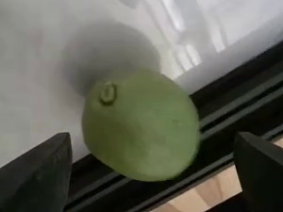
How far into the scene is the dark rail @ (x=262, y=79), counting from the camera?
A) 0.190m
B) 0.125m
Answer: A)
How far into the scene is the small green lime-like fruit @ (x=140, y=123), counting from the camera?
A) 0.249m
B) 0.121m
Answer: B)
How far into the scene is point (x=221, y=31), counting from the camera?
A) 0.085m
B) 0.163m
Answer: B)
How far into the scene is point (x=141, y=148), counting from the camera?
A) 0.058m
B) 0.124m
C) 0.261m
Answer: B)
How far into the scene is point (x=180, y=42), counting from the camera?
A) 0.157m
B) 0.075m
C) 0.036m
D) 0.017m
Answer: A)
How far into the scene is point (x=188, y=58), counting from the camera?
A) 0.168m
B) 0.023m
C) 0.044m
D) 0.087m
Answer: A)
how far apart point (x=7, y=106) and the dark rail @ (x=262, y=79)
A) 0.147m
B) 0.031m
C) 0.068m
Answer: A)
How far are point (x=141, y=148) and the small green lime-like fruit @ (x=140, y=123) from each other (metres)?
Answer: 0.010m
